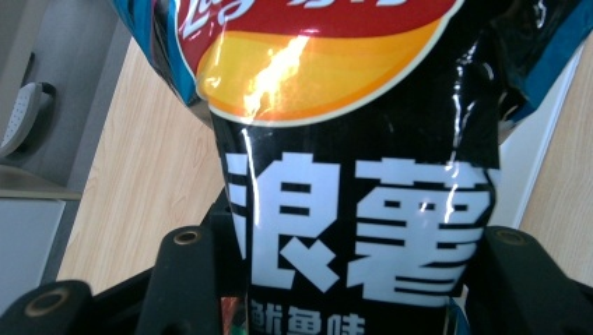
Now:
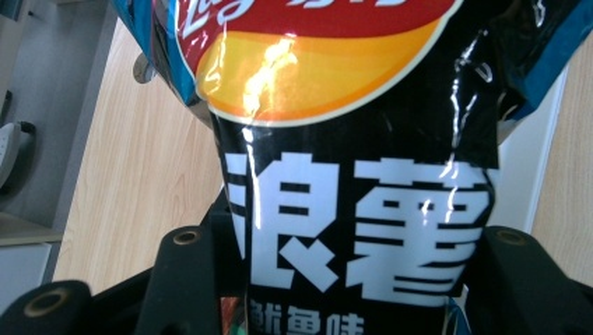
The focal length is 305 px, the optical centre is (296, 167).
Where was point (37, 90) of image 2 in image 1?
[59, 52]
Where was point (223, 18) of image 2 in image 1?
moved
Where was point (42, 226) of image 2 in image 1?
[57, 185]
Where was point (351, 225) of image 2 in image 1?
moved
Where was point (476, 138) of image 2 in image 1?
on the gripper
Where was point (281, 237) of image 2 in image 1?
moved
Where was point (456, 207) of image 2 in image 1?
moved
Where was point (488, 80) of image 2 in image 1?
moved
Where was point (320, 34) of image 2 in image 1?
moved
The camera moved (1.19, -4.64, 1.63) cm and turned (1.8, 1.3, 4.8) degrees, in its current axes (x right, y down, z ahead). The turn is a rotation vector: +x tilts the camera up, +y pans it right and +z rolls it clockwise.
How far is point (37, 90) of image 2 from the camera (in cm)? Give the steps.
In image 1: (59, 52)
Lens distortion: small
Without the rotation = (59, 52) rotated by (-1.8, -1.3, -4.8) degrees = (42, 81)
Shift in y = 81 - 90 = -9 px, too small to triangulate
Estimated depth ≈ 157.1 cm
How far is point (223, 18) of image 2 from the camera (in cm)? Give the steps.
In image 1: it moved, so can't triangulate
Estimated depth ≈ 6.3 cm
